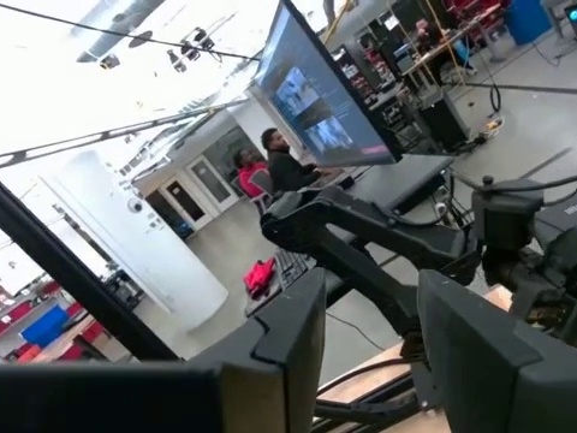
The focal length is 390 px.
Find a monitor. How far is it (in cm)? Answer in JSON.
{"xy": [302, 82], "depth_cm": 103.2}
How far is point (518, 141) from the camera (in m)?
3.453
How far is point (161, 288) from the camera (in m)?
4.138
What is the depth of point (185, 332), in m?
4.508
